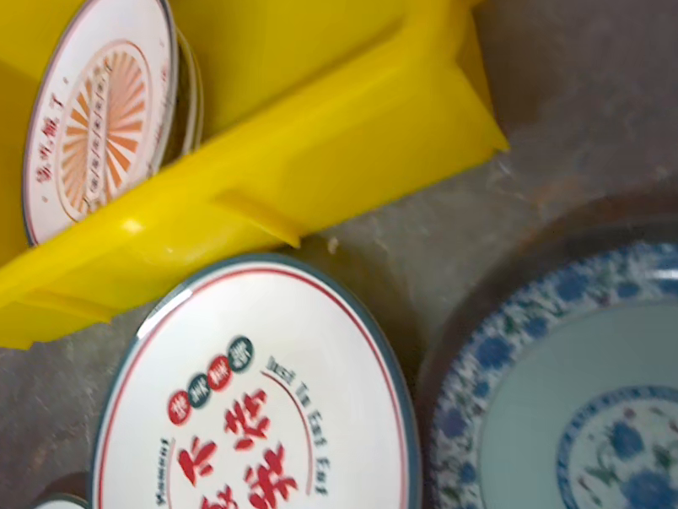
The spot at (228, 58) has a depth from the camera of 36 cm.
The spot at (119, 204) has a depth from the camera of 23 cm.
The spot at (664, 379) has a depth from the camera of 20 cm.
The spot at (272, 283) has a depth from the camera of 28 cm.
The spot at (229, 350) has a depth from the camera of 30 cm.
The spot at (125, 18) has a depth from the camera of 36 cm.
